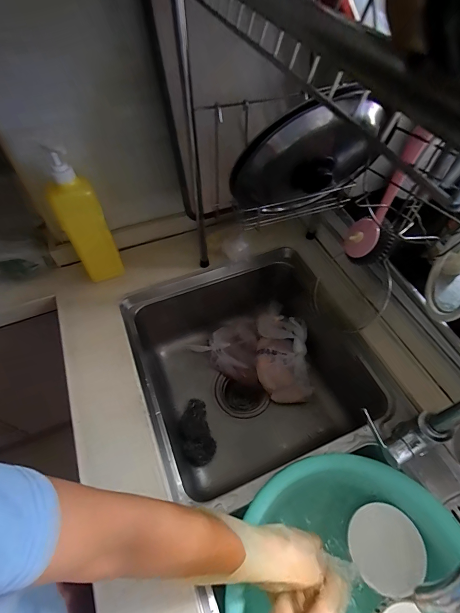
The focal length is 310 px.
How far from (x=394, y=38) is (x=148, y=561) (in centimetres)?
60.2

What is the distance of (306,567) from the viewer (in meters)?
0.385

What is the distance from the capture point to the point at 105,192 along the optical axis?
2.488 feet

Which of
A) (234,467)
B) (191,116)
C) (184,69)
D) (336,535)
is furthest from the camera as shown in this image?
(234,467)

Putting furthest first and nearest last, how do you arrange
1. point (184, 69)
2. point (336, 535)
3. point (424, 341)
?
point (424, 341), point (336, 535), point (184, 69)

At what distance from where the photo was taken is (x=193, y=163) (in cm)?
50.5

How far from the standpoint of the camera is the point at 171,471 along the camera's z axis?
1.586 feet

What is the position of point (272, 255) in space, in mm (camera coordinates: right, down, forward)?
(100, -121, 735)

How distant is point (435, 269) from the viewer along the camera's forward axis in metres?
0.449

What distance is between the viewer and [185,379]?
0.785 metres

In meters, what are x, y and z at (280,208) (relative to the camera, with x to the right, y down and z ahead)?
(0.089, -0.173, 0.547)

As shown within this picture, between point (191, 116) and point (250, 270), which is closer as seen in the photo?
point (191, 116)

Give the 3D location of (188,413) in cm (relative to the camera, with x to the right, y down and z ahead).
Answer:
(-9.4, 23.9, 69.7)

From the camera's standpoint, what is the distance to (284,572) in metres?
0.349

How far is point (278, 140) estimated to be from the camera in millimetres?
394

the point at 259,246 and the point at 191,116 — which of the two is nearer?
the point at 191,116

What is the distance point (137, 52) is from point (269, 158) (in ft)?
1.012

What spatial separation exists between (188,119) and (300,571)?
1.998ft

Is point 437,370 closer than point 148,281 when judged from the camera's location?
Yes

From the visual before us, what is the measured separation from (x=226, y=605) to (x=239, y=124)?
0.666 meters

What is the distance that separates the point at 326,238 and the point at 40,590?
29.56 inches

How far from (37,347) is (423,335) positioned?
776mm

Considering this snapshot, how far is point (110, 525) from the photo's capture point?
253 mm
